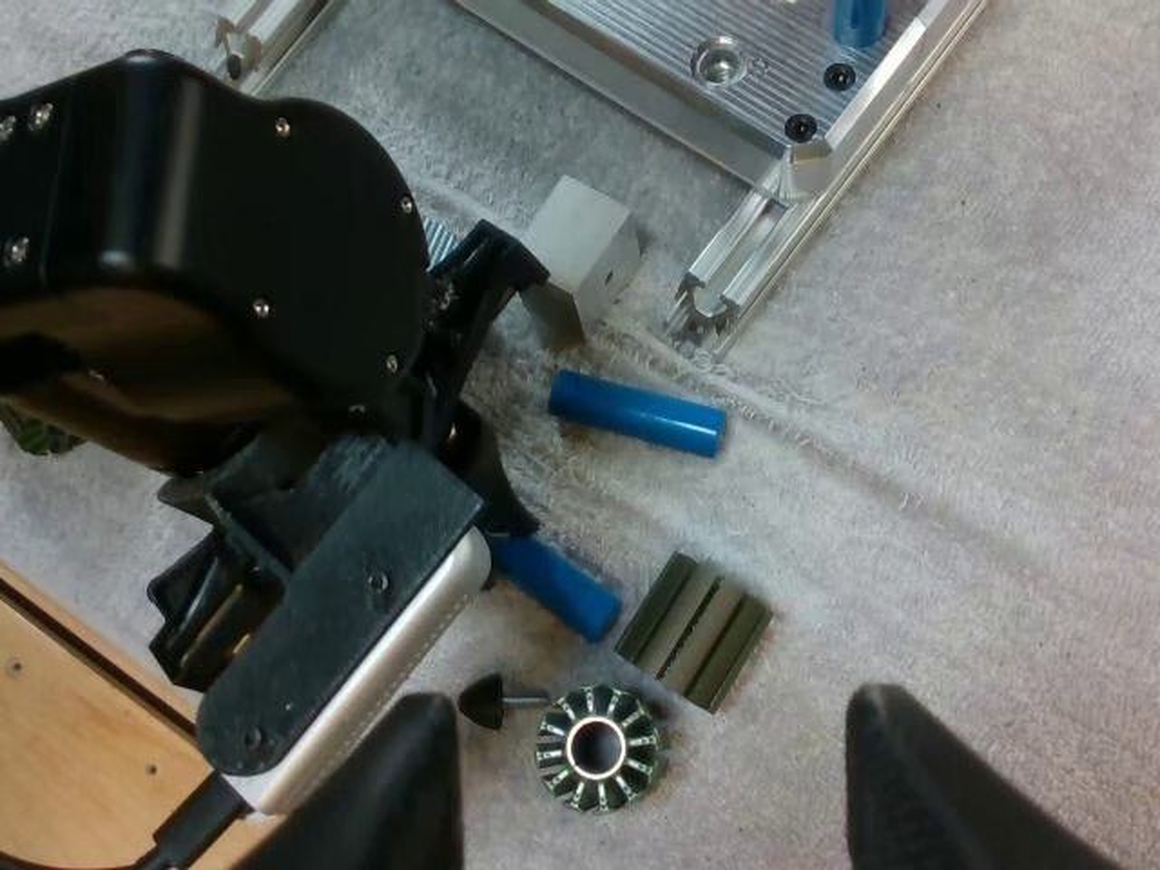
Operator: how wide is the loose blue cylinder, more than 40 millimetres?
Robot: No
Operator: The loose blue cylinder — real length in mm?
Robot: Roughly 66 millimetres
Operator: Tell me the distance between the small grey block seen at (584, 254) and the loose blue cylinder seen at (635, 414). Give it in mm.
Robot: Roughly 60 millimetres
